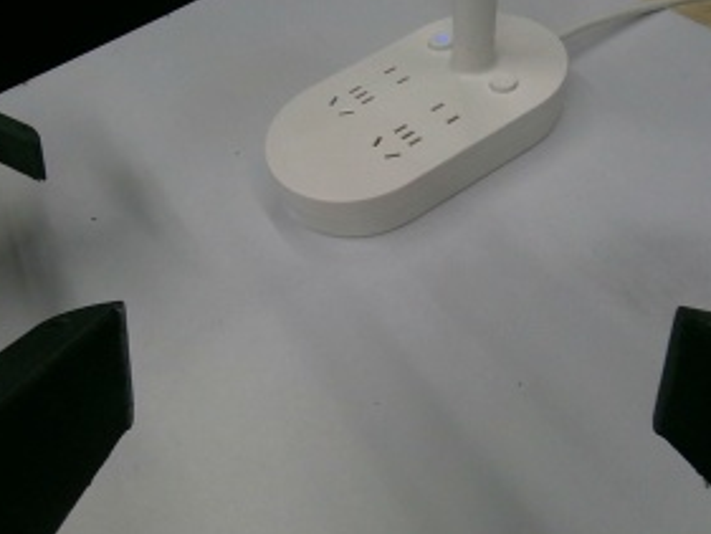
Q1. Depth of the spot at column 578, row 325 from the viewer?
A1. Its depth is about 24.6 cm.

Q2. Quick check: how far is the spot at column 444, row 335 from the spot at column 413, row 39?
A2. Approximately 18.8 cm.

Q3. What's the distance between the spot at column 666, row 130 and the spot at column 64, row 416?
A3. About 32.5 cm, straight-line.

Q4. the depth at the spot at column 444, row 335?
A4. I'd estimate 25.3 cm.

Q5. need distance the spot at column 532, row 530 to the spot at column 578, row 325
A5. Estimated: 9.0 cm.

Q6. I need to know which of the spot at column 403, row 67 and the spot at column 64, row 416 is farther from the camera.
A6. The spot at column 403, row 67 is the farther one.

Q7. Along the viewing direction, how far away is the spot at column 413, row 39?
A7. Roughly 33.5 cm.

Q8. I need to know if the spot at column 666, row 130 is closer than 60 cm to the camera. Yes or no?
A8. yes

